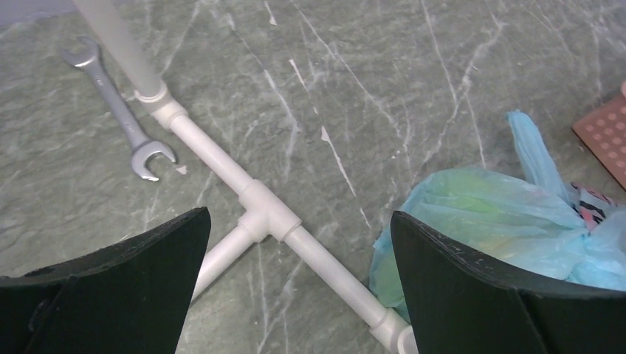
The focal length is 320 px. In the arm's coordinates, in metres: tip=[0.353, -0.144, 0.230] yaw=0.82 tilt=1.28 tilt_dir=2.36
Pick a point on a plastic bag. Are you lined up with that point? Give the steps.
Plastic bag: at (518, 219)
Where the gripper would land if lowered vertically: (283, 268)
Error right in the image ≈ 0.212 m
Error up in the image ≈ 0.038 m
Image right, in the arm's axes = (cos(yaw), sin(yaw)) = (cos(0.82), sin(0.82)) = (0.682, 0.731)
Image up, in the arm's axes = (-sin(yaw), cos(yaw)) = (-0.731, 0.682)
Move = error right × image right + error up × image up = 0.212 × (0.682, 0.731) + 0.038 × (-0.731, 0.682) = (0.117, 0.181) m
Goal = tip + move = (0.353, -0.144) + (0.117, 0.181) = (0.470, 0.037) m
Distance to move = √(0.117² + 0.181²) = 0.216 m
Lined up (within 0.02 m)? 0.216 ≥ 0.02, so no
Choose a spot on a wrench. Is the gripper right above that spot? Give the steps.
Wrench: at (146, 147)
Where the gripper would land if lowered vertically: (283, 268)
Error right in the image ≈ -0.166 m
Error up in the image ≈ 0.132 m
Image right, in the arm's axes = (cos(yaw), sin(yaw)) = (cos(0.82), sin(0.82)) = (0.682, 0.731)
Image up, in the arm's axes = (-sin(yaw), cos(yaw)) = (-0.731, 0.682)
Move = error right × image right + error up × image up = -0.166 × (0.682, 0.731) + 0.132 × (-0.731, 0.682) = (-0.210, -0.031) m
Goal = tip + move = (0.353, -0.144) + (-0.210, -0.031) = (0.143, -0.175) m
Distance to move = √((-0.210)² + (-0.031)²) = 0.212 m
Lined up (within 0.02 m)? 0.212 ≥ 0.02, so no
